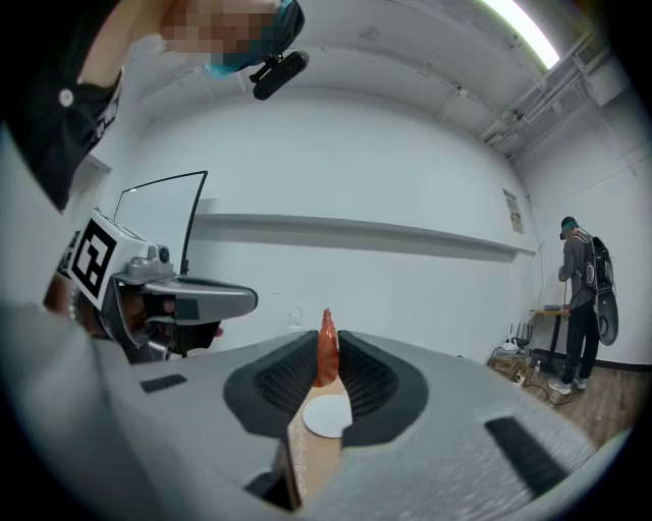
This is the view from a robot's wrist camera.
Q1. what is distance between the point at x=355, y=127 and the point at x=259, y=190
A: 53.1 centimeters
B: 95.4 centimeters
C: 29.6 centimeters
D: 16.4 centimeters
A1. B: 95.4 centimeters

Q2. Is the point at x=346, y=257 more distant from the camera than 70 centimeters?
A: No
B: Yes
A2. B: Yes

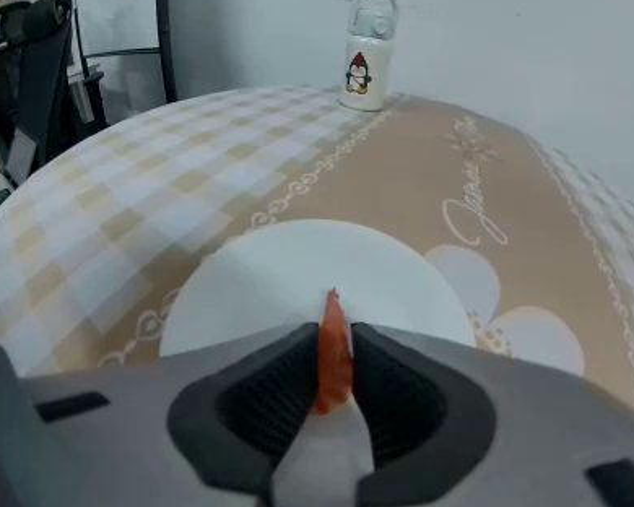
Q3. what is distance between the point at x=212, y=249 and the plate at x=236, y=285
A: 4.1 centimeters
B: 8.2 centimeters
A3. A: 4.1 centimeters

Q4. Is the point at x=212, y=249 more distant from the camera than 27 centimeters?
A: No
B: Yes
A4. A: No

